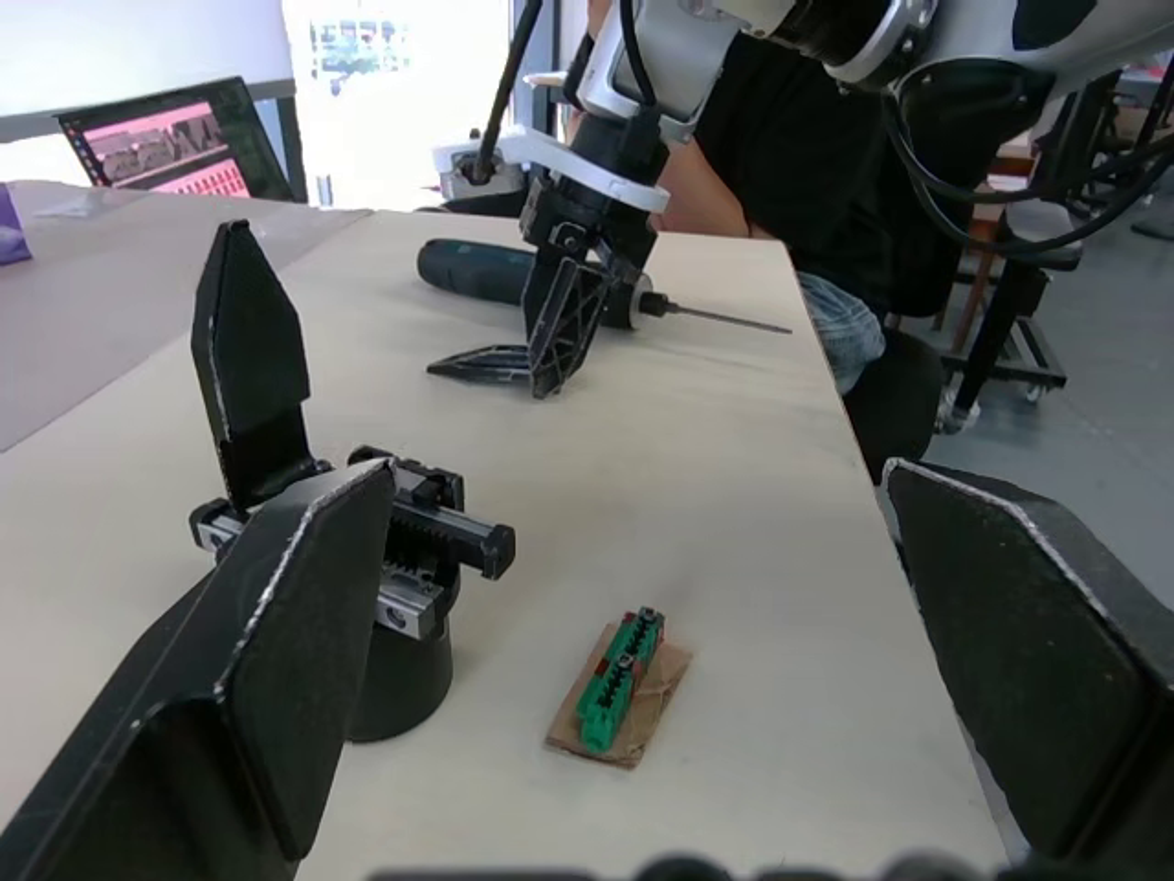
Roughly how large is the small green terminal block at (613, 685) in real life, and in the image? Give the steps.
Real span ≈ 4.8 cm
Edges: (585, 744), (650, 608)
Apparent span = √((650 - 585)² + (744 - 608)²) = 151 px
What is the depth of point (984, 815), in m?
0.194
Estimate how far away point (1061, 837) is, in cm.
6.6
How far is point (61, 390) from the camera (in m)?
0.380
